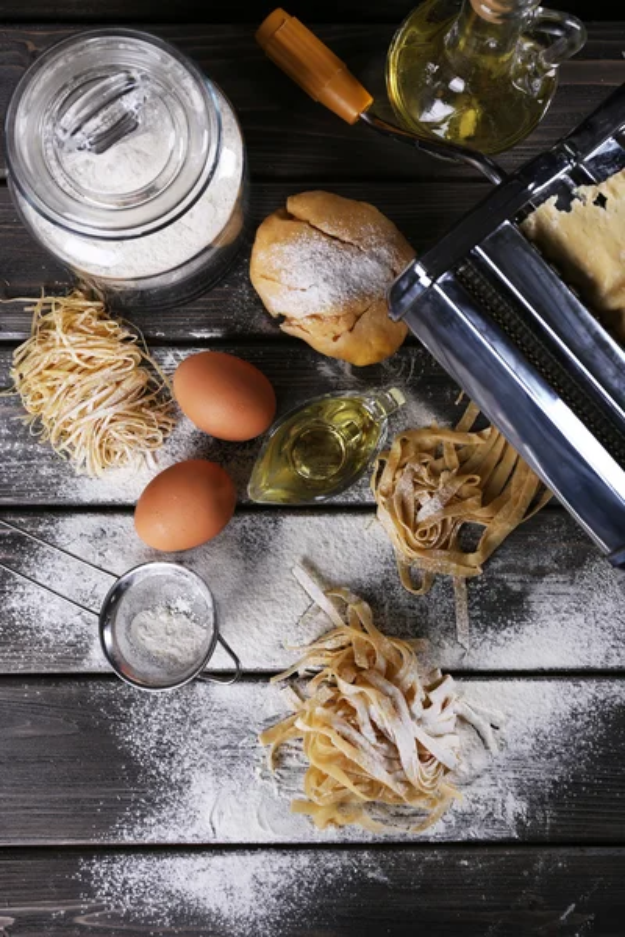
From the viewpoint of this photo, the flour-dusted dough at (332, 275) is 0.721 m away.
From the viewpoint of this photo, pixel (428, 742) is 0.754 m away.
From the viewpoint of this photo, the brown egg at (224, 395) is 0.720 m away.
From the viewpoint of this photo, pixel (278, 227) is 0.730 m away.
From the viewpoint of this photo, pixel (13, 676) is 0.775 m away.
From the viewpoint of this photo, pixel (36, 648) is 0.773 m away.
